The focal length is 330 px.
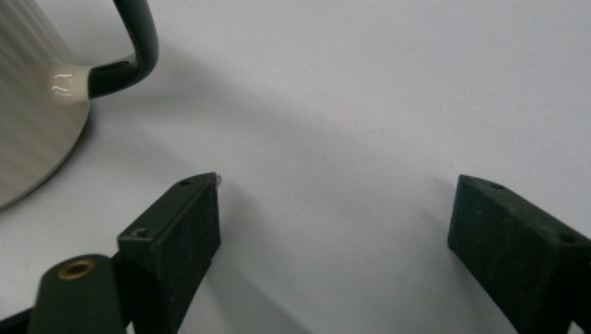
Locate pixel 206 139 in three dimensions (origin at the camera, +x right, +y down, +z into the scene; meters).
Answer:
(-0.033, -0.010, 0.123)

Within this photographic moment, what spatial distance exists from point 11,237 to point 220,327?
0.075 meters

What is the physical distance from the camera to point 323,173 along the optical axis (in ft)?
0.375

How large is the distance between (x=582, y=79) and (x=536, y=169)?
0.186ft

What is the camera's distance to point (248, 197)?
11.0 centimetres

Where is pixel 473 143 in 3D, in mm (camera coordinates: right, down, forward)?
(67, -9, 119)

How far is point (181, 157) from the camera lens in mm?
119

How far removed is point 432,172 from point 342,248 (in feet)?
0.141

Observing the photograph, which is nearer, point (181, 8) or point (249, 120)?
point (249, 120)

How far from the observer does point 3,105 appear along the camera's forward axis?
0.089 metres

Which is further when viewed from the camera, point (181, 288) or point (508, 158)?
point (508, 158)

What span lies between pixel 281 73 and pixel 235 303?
9.2 cm

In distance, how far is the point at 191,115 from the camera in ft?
0.421

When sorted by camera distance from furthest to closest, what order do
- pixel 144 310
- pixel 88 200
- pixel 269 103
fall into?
pixel 269 103, pixel 88 200, pixel 144 310

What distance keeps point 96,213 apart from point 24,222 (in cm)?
2.3

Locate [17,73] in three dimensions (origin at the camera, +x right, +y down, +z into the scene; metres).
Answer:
(-0.077, -0.026, 0.091)

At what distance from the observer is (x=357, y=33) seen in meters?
0.151

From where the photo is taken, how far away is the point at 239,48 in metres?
0.147

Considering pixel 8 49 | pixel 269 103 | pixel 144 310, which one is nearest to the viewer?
pixel 144 310

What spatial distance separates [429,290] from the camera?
0.307 feet

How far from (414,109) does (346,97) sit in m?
0.027

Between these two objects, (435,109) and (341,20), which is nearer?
(435,109)

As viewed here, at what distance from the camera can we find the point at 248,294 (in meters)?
0.094
